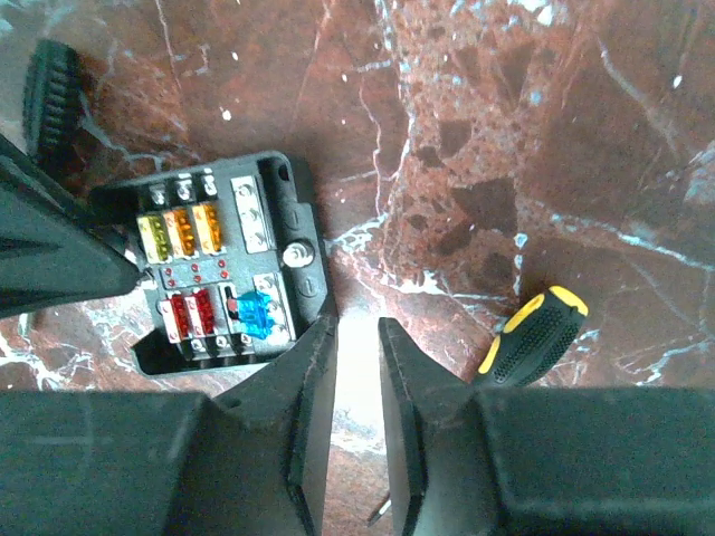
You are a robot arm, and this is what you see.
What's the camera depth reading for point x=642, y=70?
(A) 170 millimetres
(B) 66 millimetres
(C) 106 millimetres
A
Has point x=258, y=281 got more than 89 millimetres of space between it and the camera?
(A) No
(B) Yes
B
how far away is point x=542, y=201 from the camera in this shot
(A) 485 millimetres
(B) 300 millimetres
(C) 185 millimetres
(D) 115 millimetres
C
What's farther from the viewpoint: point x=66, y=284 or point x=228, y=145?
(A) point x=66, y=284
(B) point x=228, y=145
B
